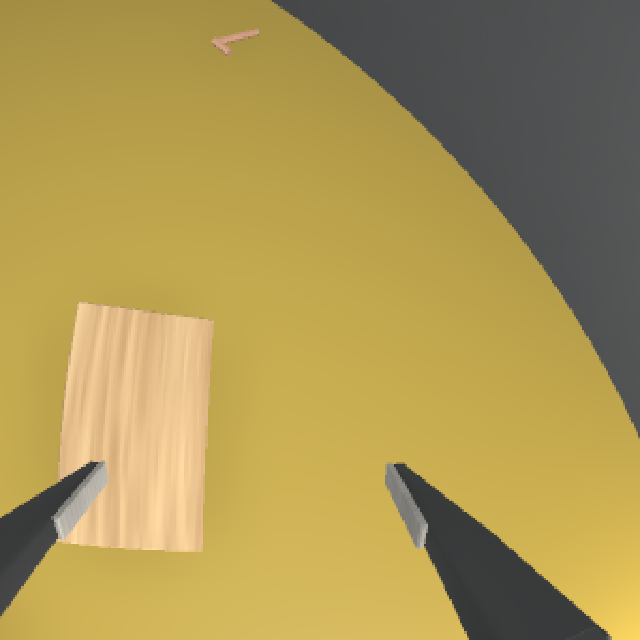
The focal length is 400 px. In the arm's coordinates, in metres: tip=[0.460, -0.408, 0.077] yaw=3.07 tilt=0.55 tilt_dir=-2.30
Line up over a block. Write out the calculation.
Block: pixel (138, 424)
Going straight down, the gripper lands at: (195, 462)
Offset right in the picture ~ -0.028 m
Offset up in the picture ~ 0.016 m
Picture right, in the arm's axes = (cos(yaw), sin(yaw)) = (cos(3.07), sin(3.07)) = (-0.997, 0.072)
Picture up, in the arm's axes = (-sin(yaw), cos(yaw)) = (-0.072, -0.997)
Move = offset right * picture right + offset up * picture up = -0.028 * (-0.997, 0.072) + 0.016 * (-0.072, -0.997) = (0.027, -0.018) m
Goal = tip + move = (0.460, -0.408) + (0.027, -0.018) = (0.487, -0.426) m
Distance to move = sqrt(0.027**2 + (-0.018)**2) = 0.032 m
Lined up before moving (within 0.02 m)? 0.032 >= 0.02, so no
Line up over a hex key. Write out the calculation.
Hex key: pixel (230, 39)
Going straight down, the gripper lands at: (195, 462)
Offset right in the picture ~ 0.006 m
Offset up in the picture ~ 0.303 m
Picture right, in the arm's axes = (cos(yaw), sin(yaw)) = (cos(3.07), sin(3.07)) = (-0.997, 0.072)
Picture up, in the arm's axes = (-sin(yaw), cos(yaw)) = (-0.072, -0.997)
Move = offset right * picture right + offset up * picture up = 0.006 * (-0.997, 0.072) + 0.303 * (-0.072, -0.997) = (-0.028, -0.302) m
Goal = tip + move = (0.460, -0.408) + (-0.028, -0.302) = (0.432, -0.710) m
Distance to move = sqrt((-0.028)**2 + (-0.302)**2) = 0.303 m
Lined up before moving (within 0.02 m)? 0.303 >= 0.02, so no
